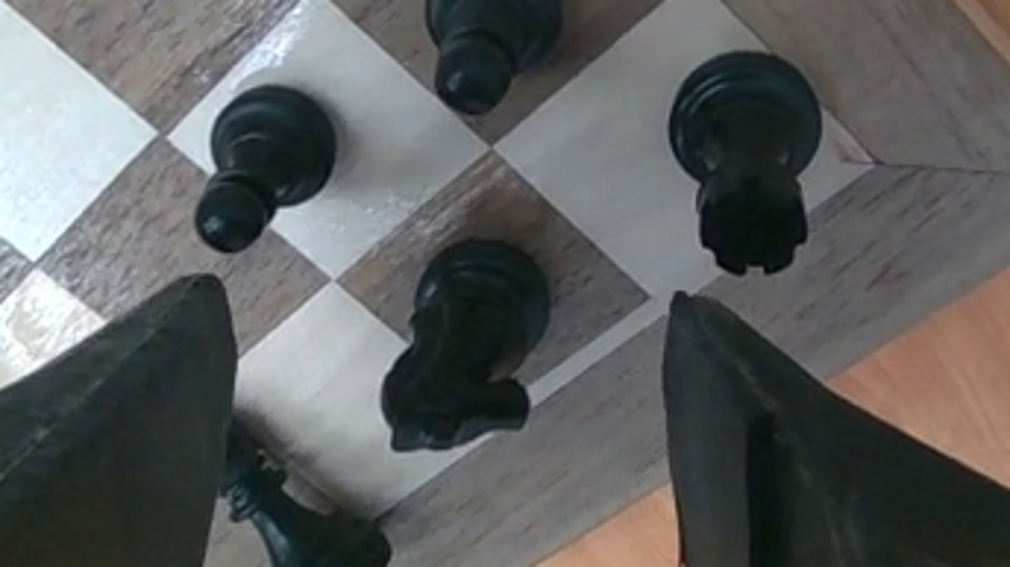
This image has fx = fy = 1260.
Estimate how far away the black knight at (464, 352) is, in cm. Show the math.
Real size ≈ 2.8 cm
Endpoints: (443, 452), (489, 239)
Size in the image = √((489 - 443)² + (452 - 239)²) = 218 px
Distance from the camera = focal length × real size / size in the image = 1260 × 2.8 / 218 = 16.2 cm
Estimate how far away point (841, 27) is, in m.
0.144
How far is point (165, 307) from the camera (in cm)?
13.5
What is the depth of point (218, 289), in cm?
14.4
